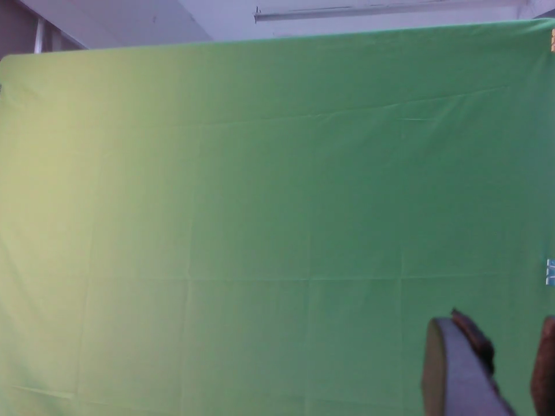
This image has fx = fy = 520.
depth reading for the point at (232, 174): 787 mm.
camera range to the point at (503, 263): 630 mm.
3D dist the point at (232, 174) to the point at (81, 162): 279 mm.
